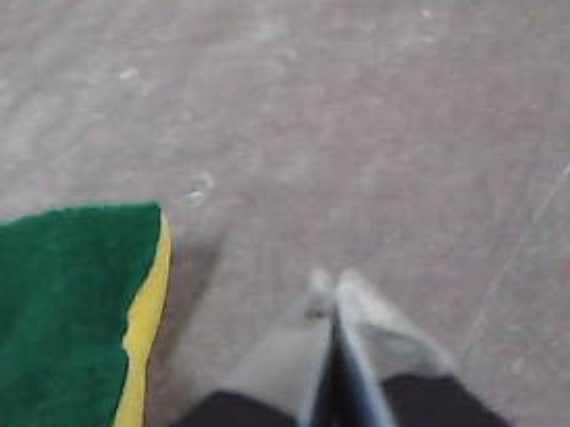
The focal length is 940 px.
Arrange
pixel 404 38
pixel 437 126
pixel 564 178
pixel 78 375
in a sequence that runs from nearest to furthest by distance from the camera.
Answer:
pixel 78 375 < pixel 564 178 < pixel 437 126 < pixel 404 38

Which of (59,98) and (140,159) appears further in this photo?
(59,98)

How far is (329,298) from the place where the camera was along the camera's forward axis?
0.124m

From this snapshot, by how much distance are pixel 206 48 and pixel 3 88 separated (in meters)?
0.113

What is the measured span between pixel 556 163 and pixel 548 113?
3.4 centimetres

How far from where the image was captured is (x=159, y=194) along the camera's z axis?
39.7 centimetres

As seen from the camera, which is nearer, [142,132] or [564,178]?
[564,178]

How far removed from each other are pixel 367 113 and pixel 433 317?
0.424 feet

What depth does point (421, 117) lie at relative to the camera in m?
0.394

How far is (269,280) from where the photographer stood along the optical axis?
338mm

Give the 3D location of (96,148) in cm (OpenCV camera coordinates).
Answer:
(-8.7, -3.0, 43.8)

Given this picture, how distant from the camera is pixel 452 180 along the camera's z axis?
35.6cm

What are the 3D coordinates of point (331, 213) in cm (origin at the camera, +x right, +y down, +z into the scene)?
(1.8, 0.0, 35.9)

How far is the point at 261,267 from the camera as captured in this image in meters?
0.344

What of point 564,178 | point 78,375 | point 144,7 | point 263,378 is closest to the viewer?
point 263,378

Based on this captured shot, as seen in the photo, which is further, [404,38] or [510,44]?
[404,38]

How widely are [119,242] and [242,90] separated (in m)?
0.147

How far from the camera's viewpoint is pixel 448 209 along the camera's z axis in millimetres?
343

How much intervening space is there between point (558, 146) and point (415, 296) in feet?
0.303

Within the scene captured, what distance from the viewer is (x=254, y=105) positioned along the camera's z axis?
1.426ft

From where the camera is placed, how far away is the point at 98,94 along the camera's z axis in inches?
18.93

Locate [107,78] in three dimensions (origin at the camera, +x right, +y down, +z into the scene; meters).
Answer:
(-0.093, -0.071, 0.494)

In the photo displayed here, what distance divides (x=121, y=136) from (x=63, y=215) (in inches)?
4.52
